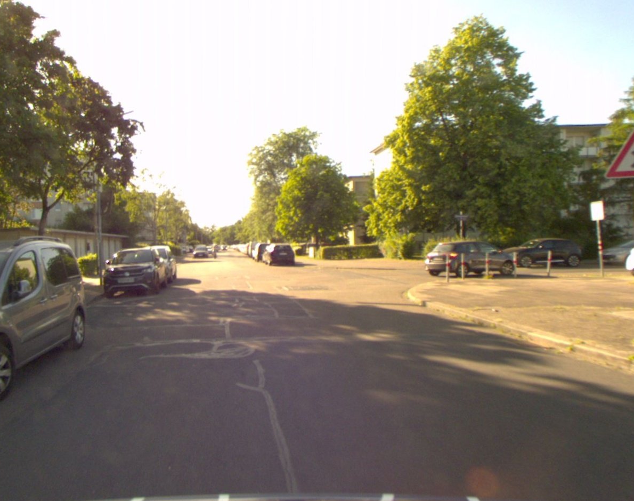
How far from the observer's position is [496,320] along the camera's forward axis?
401 inches

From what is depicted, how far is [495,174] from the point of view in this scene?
3526cm

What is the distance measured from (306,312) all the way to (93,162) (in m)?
15.0

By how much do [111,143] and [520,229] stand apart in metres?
26.6

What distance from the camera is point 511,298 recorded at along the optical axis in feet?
43.9

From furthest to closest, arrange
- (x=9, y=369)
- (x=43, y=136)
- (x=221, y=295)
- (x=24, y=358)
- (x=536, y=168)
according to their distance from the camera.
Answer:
(x=536, y=168), (x=221, y=295), (x=43, y=136), (x=24, y=358), (x=9, y=369)

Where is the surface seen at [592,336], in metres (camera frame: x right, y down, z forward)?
(4.14, 1.35, 8.60)

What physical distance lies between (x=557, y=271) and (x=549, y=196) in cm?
1254

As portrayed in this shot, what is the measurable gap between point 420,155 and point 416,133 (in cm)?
189

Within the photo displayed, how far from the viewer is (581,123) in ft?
172

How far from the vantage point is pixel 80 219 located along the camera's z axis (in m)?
51.4

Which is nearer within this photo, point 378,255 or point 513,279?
point 513,279

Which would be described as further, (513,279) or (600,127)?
(600,127)

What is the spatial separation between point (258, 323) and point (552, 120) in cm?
3169

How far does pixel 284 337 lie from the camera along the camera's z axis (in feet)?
28.0

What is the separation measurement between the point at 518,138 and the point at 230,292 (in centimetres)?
2691

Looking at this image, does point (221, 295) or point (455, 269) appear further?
point (455, 269)

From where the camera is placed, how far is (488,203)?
3369 centimetres

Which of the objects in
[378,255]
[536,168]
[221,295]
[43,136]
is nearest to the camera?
[43,136]

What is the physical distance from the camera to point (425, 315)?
11.5m

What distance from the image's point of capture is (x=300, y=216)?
168ft

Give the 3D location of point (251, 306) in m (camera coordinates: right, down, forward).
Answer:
(-1.84, 1.46, 12.49)

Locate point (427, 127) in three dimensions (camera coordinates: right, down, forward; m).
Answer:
(7.52, -9.06, 38.18)
